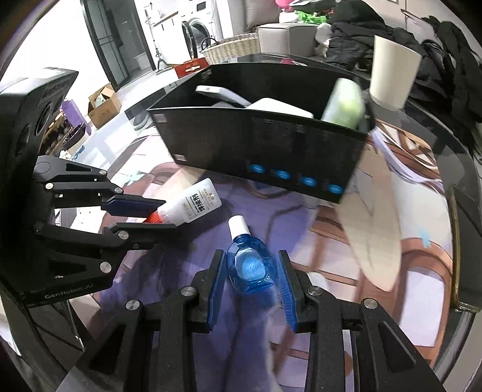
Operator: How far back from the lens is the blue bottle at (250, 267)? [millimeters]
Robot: Around 110 millimeters.
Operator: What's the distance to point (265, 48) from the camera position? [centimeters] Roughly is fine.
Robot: I'd say 68 centimeters.
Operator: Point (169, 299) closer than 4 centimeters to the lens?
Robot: No
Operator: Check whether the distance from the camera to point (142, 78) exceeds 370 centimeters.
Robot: No
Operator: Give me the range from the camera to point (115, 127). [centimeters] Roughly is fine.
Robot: Looks like 35 centimeters.
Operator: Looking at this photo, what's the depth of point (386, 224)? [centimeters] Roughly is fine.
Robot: That's 12 centimeters.
